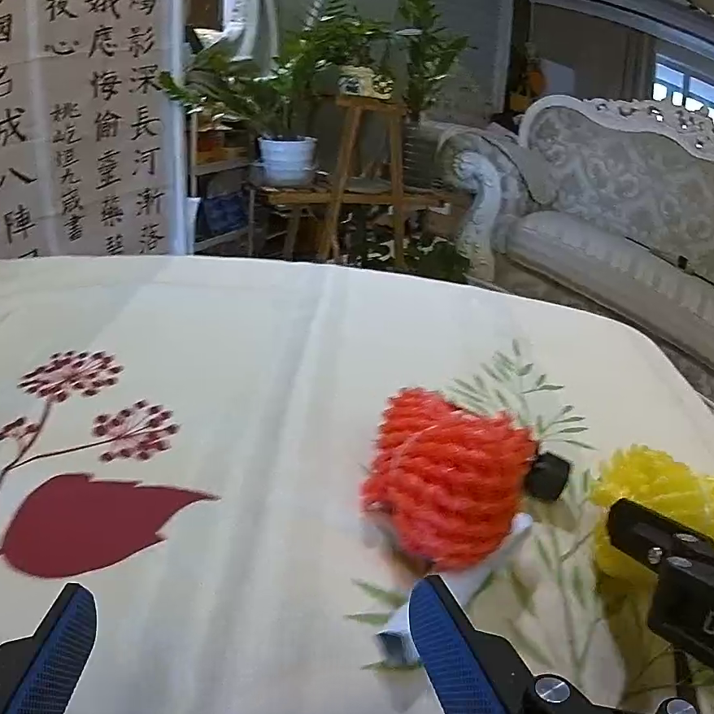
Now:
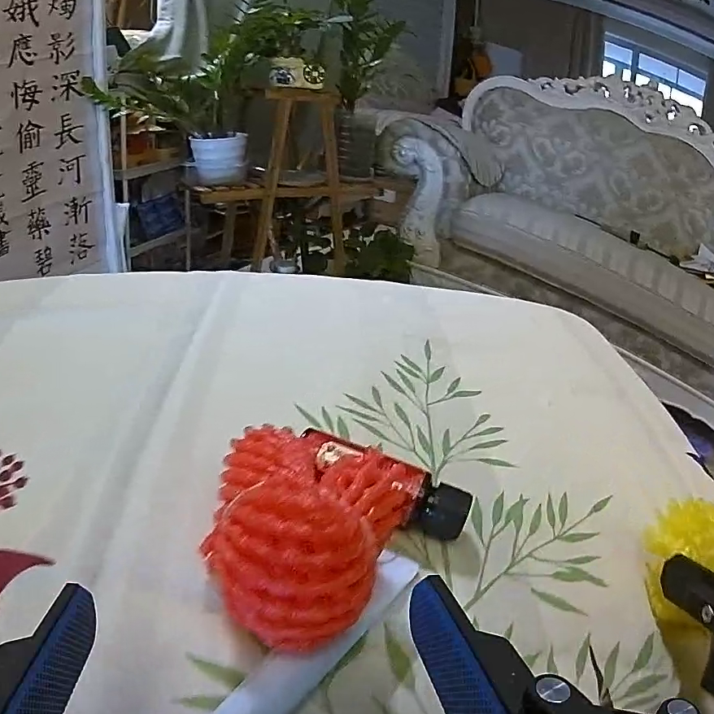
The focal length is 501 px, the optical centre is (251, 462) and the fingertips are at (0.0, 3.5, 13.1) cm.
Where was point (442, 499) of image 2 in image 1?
[547, 465]
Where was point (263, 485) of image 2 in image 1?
[439, 426]
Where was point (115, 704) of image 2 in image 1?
[290, 623]
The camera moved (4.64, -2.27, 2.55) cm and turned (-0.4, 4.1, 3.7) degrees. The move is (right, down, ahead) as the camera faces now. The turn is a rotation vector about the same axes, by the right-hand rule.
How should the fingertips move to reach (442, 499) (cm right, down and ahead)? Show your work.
In image 1: (547, 465)
Lens distortion: too large to triangulate
Depth ≈ 17.6 cm
Right of the camera ≈ 7.1 cm
Down from the camera ≈ 1.4 cm
From the fingertips = (right, down, depth) − fingertips = (7.1, 1.4, 17.6) − (0.0, 3.5, 13.1) = (7.1, -2.1, 4.5) cm
Would closing now pinch that exact spot? no
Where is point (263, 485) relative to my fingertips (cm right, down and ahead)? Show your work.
In image 1: (439, 426)
Lens distortion: too large to triangulate
Depth ≈ 13.5 cm
Right of the camera = (x − centre x) × depth ÷ focal length = (263 − 251) × 13.5 ÷ 501 = 0.3 cm
Down from the camera = (y − centre y) × depth ÷ focal length = (485 − 462) × 13.5 ÷ 501 = 0.6 cm
From the fingertips = (right, down, depth) − fingertips = (0.3, 0.6, 13.5) − (0.0, 3.5, 13.1) = (0.3, -2.9, 0.4) cm
Would closing now pinch that exact spot? no
